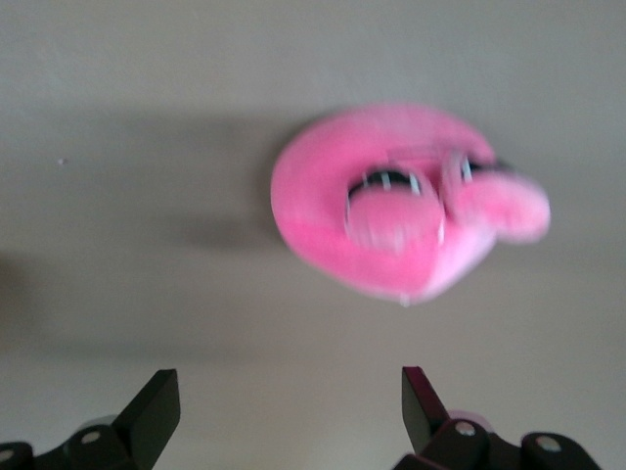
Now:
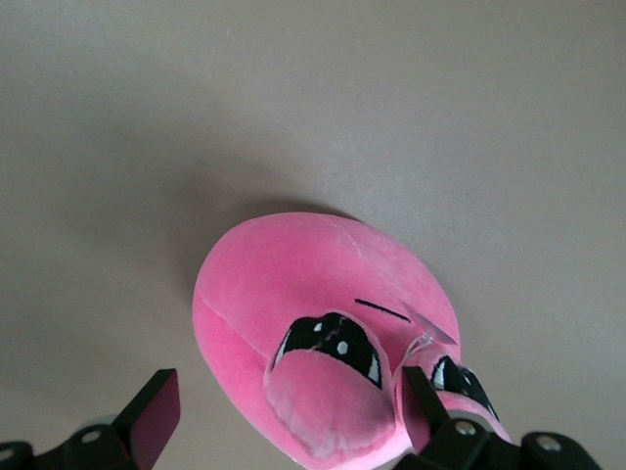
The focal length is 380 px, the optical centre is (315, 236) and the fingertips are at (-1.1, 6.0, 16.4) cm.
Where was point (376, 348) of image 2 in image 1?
[411, 170]
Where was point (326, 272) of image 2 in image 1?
[358, 149]
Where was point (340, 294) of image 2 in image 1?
[375, 156]
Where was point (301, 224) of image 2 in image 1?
[327, 127]
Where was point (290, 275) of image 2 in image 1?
[332, 164]
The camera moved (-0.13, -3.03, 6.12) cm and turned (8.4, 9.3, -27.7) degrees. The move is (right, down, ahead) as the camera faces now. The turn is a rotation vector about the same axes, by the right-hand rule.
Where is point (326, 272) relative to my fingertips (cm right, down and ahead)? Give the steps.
Match in image 1: (358, 149)
Lens distortion: small
Corrected for the turn = (358, 149) rotated by (-8.4, -9.3, 27.7) degrees = (320, 219)
Parallax in y = 219 - 272 = -53 px
Pixels from centre = 219 - 236 = -17 px
Depth = (focal length · move down - pixels from centre · move ahead) / parallax = (380 · (-3.03) - (-17) · 6.12) / (-53) = (-1151.4 - (-104.04)) / (-53) = -1047.36 / (-53) = 19.8 cm
Right of the camera = (x - centre x) · depth / focal length = (326 - 315) · 19.8 / 380 = 0.6 cm
Down from the camera = (y - centre y) · depth / focal length = (272 - 236) · 19.8 / 380 = 1.9 cm
Offset = (right, down, depth) - fingertips = (0.6, 1.9, 19.8) - (-1.1, 6.0, 16.4) = (1.7, -4.1, 3.4) cm
Between the fingers? no
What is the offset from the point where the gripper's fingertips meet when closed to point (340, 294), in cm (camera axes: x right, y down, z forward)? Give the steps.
Match in image 1: (375, 156)
Lens distortion: small
Corrected for the turn = (375, 156) rotated by (-8.4, -9.3, 27.7) degrees = (331, 233)
Parallax in y = 233 - 294 = -61 px
Pixels from centre = 233 - 236 = -3 px
Depth = (focal length · move down - pixels from centre · move ahead) / parallax = (380 · (-3.03) - (-3) · 6.12) / (-61) = (-1151.4 - (-18.36)) / (-61) = -1133.04 / (-61) = 18.6 cm
Right of the camera = (x - centre x) · depth / focal length = (340 - 315) · 18.6 / 380 = 1.2 cm
Down from the camera = (y - centre y) · depth / focal length = (294 - 236) · 18.6 / 380 = 2.8 cm
Offset = (right, down, depth) - fingertips = (1.2, 2.8, 18.6) - (-1.1, 6.0, 16.4) = (2.3, -3.2, 2.2) cm
Between the fingers? no
